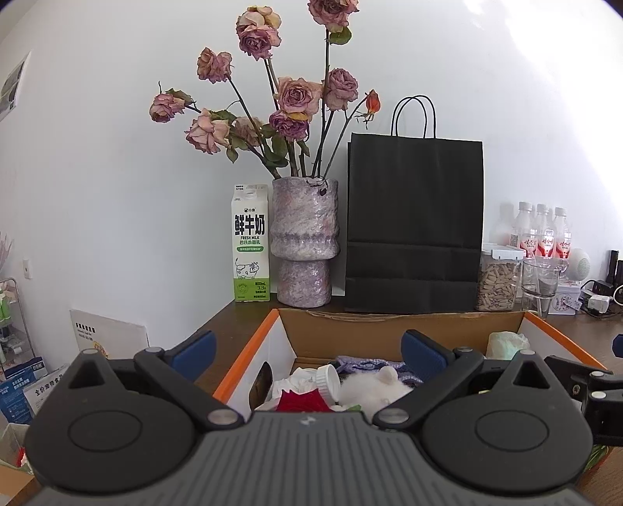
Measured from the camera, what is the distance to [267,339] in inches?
11.19

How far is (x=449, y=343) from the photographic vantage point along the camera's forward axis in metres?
0.322

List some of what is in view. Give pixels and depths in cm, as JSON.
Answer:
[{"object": "black paper bag", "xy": [414, 224], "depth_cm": 49.8}, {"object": "white plush toy", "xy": [373, 387], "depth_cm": 18.3}, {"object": "milk carton", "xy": [251, 243], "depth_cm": 56.3}, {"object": "open cardboard box", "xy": [389, 327], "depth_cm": 32.8}, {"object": "red cloth", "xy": [299, 400], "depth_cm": 17.3}, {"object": "white round container", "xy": [326, 380], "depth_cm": 19.5}]

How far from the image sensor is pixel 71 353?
0.884 meters

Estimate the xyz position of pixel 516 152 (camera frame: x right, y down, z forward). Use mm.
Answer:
(492, -256, 525)

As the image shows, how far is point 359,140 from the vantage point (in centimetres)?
49.6

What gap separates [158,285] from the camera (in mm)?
732

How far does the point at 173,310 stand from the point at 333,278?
46.1 cm

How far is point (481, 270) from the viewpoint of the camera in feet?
1.618

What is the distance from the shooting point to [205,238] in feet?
2.240

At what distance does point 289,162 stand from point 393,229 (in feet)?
0.730

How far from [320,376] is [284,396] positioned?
33 mm

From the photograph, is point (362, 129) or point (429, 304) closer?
point (429, 304)

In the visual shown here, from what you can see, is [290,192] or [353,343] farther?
[290,192]

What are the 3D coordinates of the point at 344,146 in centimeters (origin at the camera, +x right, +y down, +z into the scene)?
(7.4, -24.1, 57.9)

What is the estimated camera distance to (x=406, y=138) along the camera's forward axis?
0.486 meters

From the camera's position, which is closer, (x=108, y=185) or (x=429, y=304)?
(x=429, y=304)

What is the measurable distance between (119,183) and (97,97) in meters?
0.355
